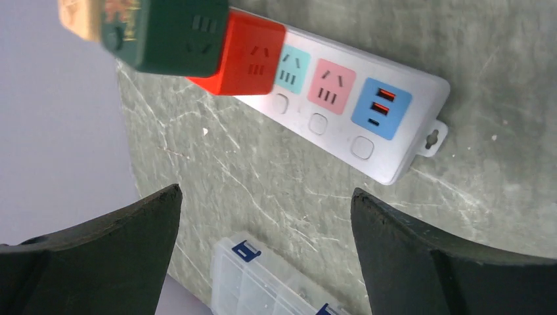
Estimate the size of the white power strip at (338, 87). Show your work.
Physical size ≈ 14.2 cm
Edge pixels: (281, 54), (439, 147)
Apparent size = √((439 - 281)² + (147 - 54)²) = 183 px
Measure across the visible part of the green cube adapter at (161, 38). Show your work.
Physical size ≈ 7.7 cm
Edge pixels: (101, 38), (223, 38)
Apparent size = 223 - 101 = 122 px
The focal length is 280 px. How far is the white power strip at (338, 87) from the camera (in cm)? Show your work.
Distance from the camera = focal length · physical size / apparent size = 280 · 14.2 / 183 = 21.7 cm
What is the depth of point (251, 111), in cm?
32.1
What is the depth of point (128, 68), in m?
0.496
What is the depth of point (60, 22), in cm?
46.3
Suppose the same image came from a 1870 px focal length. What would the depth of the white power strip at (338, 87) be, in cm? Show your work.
Distance from the camera = focal length · physical size / apparent size = 1870 · 14.2 / 183 = 145.1 cm
